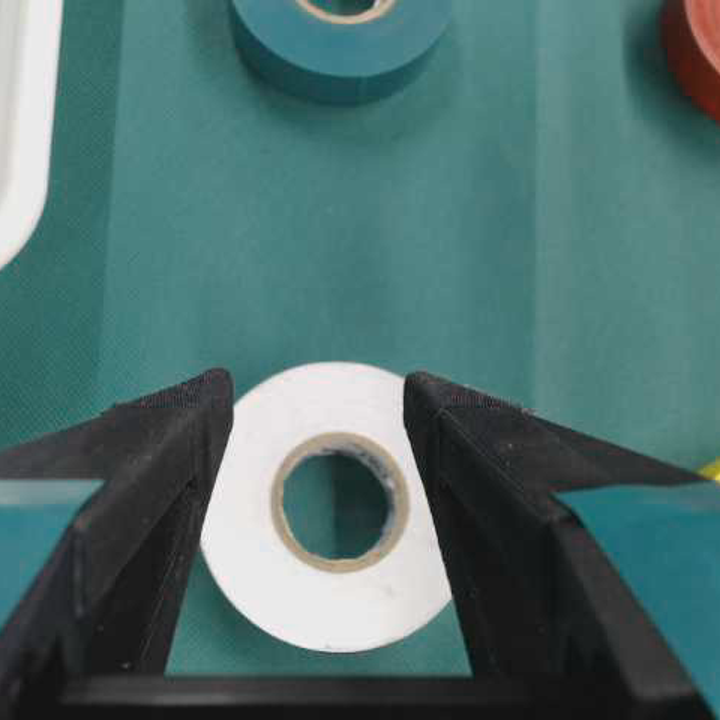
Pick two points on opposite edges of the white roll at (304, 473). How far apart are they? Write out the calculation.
True span ~ 7.5 cm
Endpoints: (282, 372), (344, 652)
Span in pixels = sqrt((344 - 282)**2 + (652 - 372)**2) = 287 px
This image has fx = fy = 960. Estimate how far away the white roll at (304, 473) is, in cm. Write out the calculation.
Distance from the camera = focal length * true span / span in pixels = 960 * 7.5 / 287 = 25.1 cm
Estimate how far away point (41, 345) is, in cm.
27.6
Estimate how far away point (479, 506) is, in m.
0.110
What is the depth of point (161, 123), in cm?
29.7
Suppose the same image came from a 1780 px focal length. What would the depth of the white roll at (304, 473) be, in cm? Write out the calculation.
Distance from the camera = focal length * true span / span in pixels = 1780 * 7.5 / 287 = 46.5 cm
